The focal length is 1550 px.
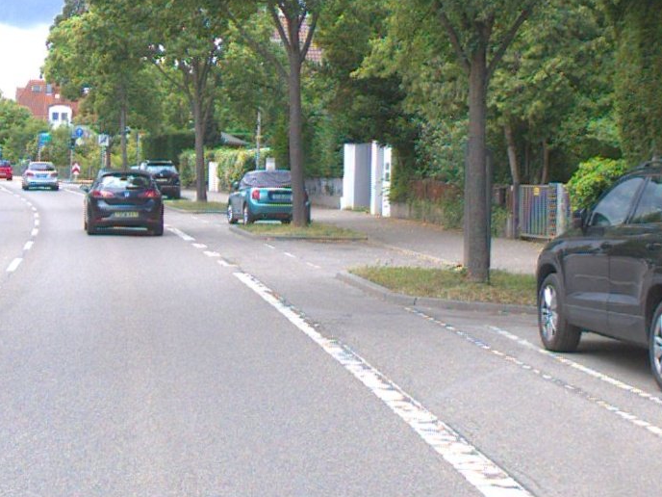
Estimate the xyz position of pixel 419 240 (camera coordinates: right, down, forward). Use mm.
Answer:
(1842, -165, 33164)

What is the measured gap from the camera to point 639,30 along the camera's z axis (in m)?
23.1

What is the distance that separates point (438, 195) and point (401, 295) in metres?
21.9

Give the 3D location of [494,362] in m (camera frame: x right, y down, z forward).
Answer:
(1.31, 0.87, 12.87)

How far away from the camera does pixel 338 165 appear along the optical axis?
51.4 meters

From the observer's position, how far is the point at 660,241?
11898mm

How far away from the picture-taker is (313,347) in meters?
13.6

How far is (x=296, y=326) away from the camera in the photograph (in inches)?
613

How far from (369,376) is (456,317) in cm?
486

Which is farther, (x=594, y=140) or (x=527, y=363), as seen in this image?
(x=594, y=140)

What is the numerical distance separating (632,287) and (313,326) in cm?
397

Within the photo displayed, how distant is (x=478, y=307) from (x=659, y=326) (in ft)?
19.4

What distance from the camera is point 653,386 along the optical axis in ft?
38.2

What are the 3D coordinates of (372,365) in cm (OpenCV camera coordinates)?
(32, 88, 1251)

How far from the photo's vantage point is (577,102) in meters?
31.9

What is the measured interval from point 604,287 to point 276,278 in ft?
31.6

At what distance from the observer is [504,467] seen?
8398 millimetres

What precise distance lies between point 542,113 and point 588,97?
3.27ft

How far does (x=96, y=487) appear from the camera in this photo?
24.5 feet
